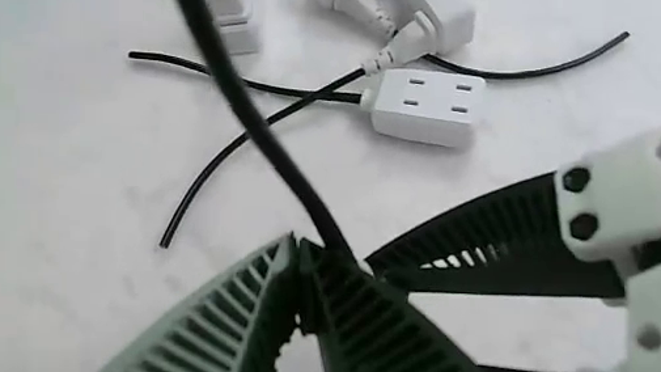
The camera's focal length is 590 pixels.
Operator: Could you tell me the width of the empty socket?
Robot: 1.2 inches
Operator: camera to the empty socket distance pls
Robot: 9.6 inches
